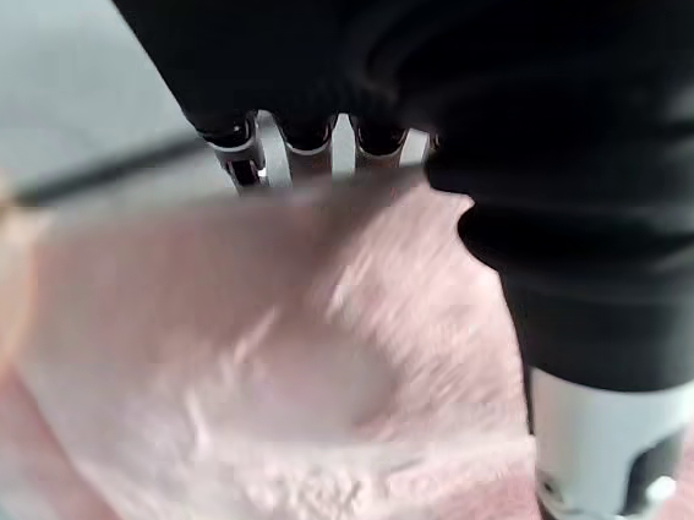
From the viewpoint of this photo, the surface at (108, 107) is 6.7 in away.
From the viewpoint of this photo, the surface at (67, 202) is 6.9 in away.
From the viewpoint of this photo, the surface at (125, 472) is 6.8 in away.
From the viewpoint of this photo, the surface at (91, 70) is 6.5 in away.
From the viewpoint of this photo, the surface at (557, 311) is 2.4 in away.
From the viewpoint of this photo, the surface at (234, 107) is 3.4 in away.
